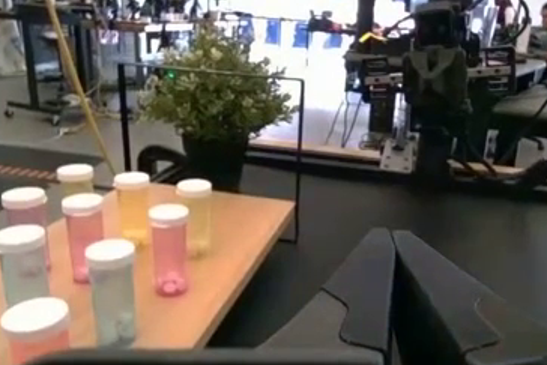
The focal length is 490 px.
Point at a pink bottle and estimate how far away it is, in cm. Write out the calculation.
Location: (169, 214)
Endpoints: (169, 205), (169, 295)
Span in pixels = 295 - 205 = 90 px
True span ≈ 6.4 cm
Distance from the camera = focal length · true span / span in pixels = 490 · 6.4 / 90 = 34.8 cm
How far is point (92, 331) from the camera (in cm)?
29.2
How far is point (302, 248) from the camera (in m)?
0.506
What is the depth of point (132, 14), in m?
3.946
